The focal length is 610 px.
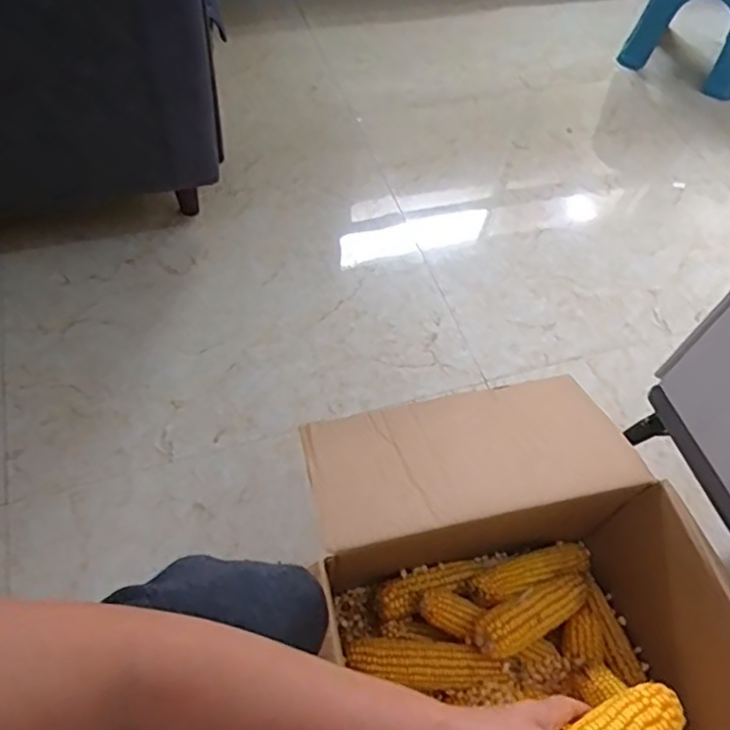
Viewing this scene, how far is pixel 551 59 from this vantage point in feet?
5.664

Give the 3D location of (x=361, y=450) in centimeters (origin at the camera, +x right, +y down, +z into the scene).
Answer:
(-0.4, 10.0, 72.2)

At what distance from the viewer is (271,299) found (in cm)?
118.8

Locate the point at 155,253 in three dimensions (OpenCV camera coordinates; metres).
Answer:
(-0.407, -0.218, 1.197)

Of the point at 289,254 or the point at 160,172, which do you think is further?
the point at 289,254

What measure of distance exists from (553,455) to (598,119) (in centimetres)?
122.0

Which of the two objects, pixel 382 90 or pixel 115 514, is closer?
pixel 115 514

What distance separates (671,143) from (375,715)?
168.4 cm

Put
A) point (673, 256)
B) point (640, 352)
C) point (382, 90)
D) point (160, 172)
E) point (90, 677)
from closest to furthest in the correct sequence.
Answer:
1. point (90, 677)
2. point (160, 172)
3. point (640, 352)
4. point (673, 256)
5. point (382, 90)

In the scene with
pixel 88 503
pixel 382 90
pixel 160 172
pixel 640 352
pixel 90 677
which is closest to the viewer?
pixel 90 677

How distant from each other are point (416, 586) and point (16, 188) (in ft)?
2.896

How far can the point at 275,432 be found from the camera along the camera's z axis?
1.018m

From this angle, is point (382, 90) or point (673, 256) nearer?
point (673, 256)

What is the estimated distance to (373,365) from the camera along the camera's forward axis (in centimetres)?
109.7

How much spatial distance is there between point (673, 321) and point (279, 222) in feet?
2.761

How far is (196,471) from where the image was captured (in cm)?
97.5

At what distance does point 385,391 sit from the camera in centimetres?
107.4

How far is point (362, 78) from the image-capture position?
150.6 centimetres

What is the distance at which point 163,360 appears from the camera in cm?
107.5

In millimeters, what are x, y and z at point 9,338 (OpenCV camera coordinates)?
(-605, -44, 1046)

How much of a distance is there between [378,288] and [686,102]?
1108mm

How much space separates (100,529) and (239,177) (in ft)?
2.590

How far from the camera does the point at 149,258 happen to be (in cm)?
118.6
